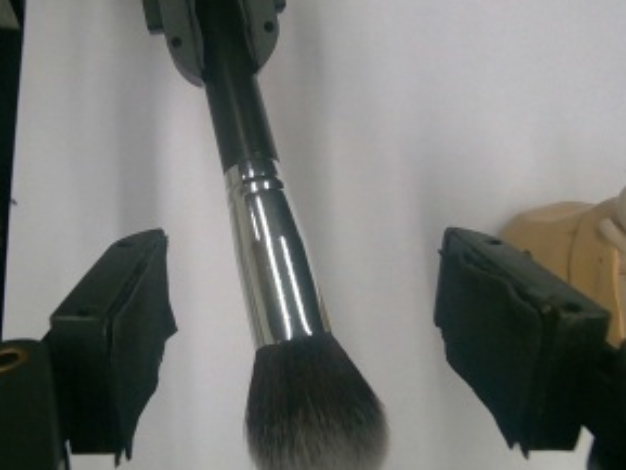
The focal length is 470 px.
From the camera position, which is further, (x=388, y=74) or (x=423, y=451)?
(x=388, y=74)

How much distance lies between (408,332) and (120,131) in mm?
178

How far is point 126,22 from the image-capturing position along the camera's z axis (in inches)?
9.58

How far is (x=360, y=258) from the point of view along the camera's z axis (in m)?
0.243

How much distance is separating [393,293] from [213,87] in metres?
0.145

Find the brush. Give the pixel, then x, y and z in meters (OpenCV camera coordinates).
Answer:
(280, 286), at (-0.008, 0.013, 0.119)

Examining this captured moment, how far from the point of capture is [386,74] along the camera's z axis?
264mm

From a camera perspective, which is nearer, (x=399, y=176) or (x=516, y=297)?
(x=516, y=297)

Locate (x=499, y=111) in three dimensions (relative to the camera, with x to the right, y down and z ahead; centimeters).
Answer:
(10.2, -6.9, 27.3)

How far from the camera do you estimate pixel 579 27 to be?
0.292 m

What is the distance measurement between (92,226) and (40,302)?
4.3 cm

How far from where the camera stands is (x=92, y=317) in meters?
0.064

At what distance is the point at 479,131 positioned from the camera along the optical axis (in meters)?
0.268

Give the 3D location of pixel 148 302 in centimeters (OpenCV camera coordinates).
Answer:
(-3.0, 1.2, 8.2)

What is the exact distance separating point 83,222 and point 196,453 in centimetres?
12.3

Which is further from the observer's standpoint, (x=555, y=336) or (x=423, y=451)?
(x=423, y=451)

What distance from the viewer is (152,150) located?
0.234 metres

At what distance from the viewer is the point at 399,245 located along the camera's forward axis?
0.248 metres
